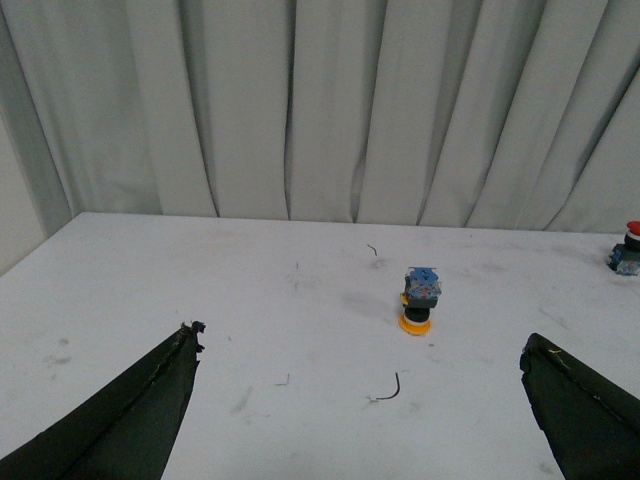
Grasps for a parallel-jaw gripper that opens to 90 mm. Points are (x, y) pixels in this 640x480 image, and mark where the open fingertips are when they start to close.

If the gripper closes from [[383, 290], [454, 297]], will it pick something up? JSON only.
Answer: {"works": true}

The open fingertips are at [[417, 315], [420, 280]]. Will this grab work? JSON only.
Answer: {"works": true}

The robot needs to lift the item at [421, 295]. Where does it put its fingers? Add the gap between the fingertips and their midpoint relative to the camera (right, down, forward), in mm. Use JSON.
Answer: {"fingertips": [[402, 277], [438, 318]], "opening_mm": 78, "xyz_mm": [112, 58, 451]}

